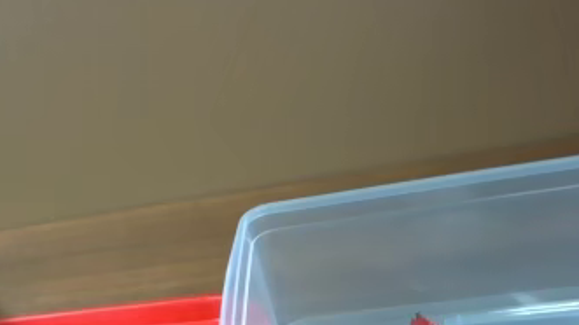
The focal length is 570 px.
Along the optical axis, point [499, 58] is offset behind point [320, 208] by 10 inches.
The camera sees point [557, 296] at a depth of 15 inches.
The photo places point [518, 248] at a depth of 14 inches.
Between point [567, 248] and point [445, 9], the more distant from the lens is point [445, 9].
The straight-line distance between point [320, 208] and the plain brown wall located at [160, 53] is 12 inches.
